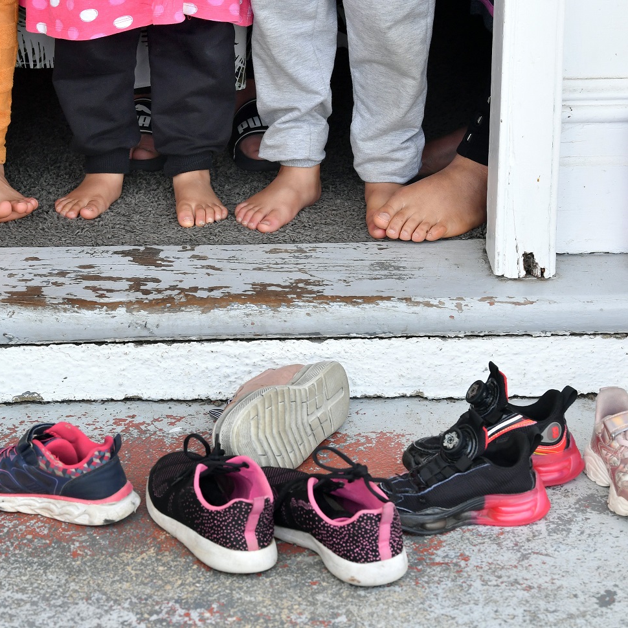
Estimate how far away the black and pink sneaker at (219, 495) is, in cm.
263.1
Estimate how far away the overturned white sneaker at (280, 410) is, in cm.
276.1
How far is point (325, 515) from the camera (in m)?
2.61
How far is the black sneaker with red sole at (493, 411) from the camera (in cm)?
272.4
